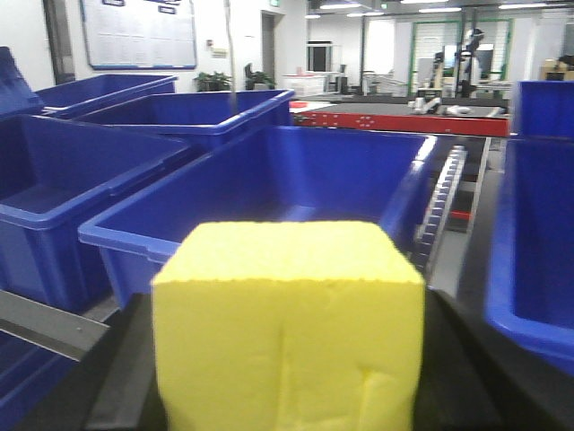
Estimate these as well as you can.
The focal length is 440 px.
> What's the range from the camera to the open bin seen at [305, 175] (millimeters)?
975 millimeters.
> Find the depth of the yellow foam block seen at [287, 306]. (in millimeters)
78 millimeters.
> What is the depth value of the surface at [543, 370] (millimeters)?
77 millimeters.
> What depth would a depth sensor at the camera report for the surface at [430, 216] (millimeters)?
806 millimeters.
> Can you tell how far the surface at [38, 204] is from the camera (millimeters)?
945 millimeters.
> Tell me the distance from the viewpoint to the surface at [239, 239]. (in millimeters)
95 millimeters.
> What's the range from the camera to the surface at [280, 120] (millimeters)?
1178 millimeters.
